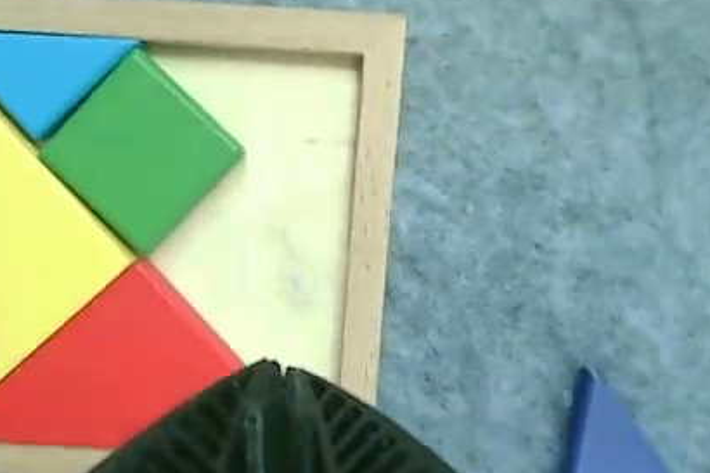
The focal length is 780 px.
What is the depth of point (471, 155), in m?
0.20
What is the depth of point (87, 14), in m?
0.19
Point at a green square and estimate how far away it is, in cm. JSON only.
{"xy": [141, 148], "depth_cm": 19.1}
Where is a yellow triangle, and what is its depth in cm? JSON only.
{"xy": [2, 238], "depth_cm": 19.6}
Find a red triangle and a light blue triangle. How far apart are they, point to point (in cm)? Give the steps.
Red triangle: at (97, 376), depth ≈ 19.7 cm
Light blue triangle: at (28, 70), depth ≈ 19.1 cm
Difference across the image ≈ 7.7 cm
Depth difference = 19.7 - 19.1 = 0.6 cm
Distance = √(difference across the image² + depth difference²) = √(7.7² + 0.6²) = 7.7 cm
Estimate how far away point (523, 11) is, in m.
0.19
